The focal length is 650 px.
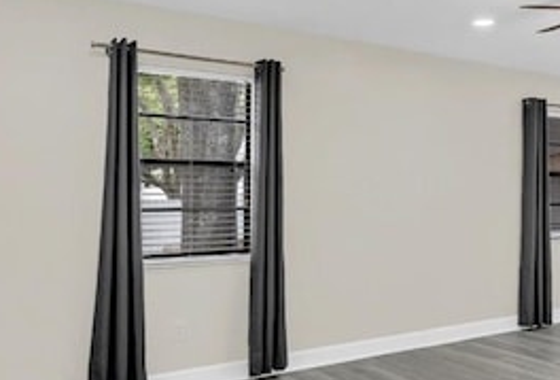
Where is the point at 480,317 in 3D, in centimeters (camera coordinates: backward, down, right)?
(-632, 127, 201)

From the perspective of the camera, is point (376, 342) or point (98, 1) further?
point (376, 342)

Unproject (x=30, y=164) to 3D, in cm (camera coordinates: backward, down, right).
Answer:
(-435, -16, -154)

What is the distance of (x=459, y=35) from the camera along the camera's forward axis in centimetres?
524

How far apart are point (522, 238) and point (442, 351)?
160 centimetres

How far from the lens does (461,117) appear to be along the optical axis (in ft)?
20.5

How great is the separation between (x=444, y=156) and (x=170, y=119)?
2676 mm

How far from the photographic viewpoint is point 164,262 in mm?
4775

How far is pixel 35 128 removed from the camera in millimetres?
4370

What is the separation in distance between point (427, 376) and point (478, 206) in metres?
2.03

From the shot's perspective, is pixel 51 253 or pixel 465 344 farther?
pixel 465 344

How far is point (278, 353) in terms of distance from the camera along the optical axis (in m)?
5.08

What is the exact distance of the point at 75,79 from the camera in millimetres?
4490

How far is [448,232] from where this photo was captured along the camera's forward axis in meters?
6.14

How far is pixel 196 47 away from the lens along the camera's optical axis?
4.90 meters

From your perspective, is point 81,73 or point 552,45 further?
point 552,45

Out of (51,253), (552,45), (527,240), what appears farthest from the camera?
(527,240)

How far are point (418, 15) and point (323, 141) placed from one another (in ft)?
4.29

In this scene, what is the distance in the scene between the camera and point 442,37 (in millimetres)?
5335

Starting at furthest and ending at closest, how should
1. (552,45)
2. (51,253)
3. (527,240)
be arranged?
(527,240)
(552,45)
(51,253)

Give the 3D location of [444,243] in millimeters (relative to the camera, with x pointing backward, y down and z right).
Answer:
(-6112, 508, 1594)

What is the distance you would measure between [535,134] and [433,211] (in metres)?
1.49

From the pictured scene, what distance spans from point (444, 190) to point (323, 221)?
1424mm
